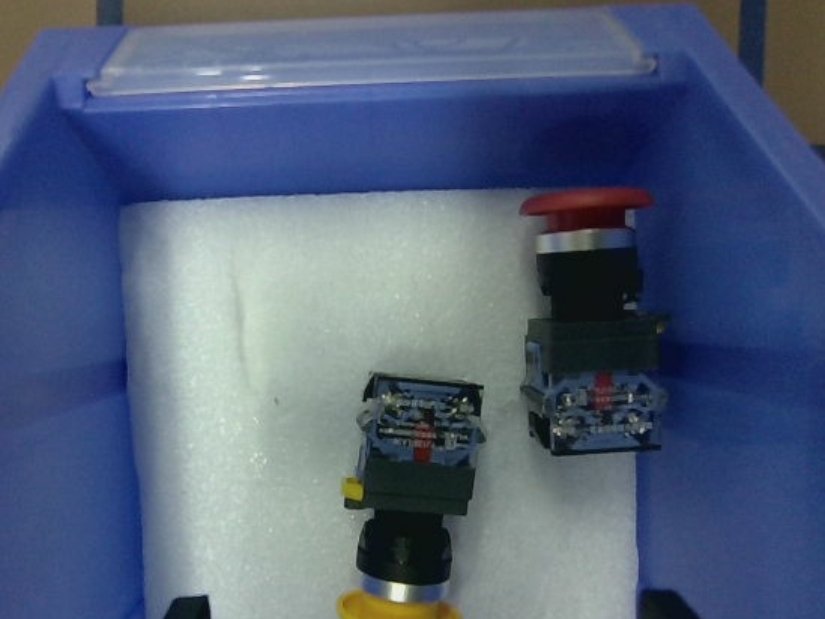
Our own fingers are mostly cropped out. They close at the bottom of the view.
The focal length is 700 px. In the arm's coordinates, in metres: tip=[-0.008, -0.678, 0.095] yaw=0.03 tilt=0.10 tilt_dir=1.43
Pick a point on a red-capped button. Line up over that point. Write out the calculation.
Red-capped button: pixel (586, 208)
Where the gripper would land: (405, 548)
Error right in the image ~ 0.056 m
Error up in the image ~ 0.101 m
Image right, in the arm's axes = (cos(yaw), sin(yaw)) = (cos(0.03), sin(0.03)) = (1.000, 0.030)
Image up, in the arm's axes = (-sin(yaw), cos(yaw)) = (-0.030, 1.000)
Move = error right * image right + error up * image up = 0.056 * (1.000, 0.030) + 0.101 * (-0.030, 1.000) = (0.053, 0.103) m
New position = tip + move = (-0.008, -0.678) + (0.053, 0.103) = (0.045, -0.575) m
Length of the move = sqrt(0.053**2 + 0.103**2) = 0.116 m
Lined up to begin with (within 0.02 m)? 0.116 >= 0.02, so no
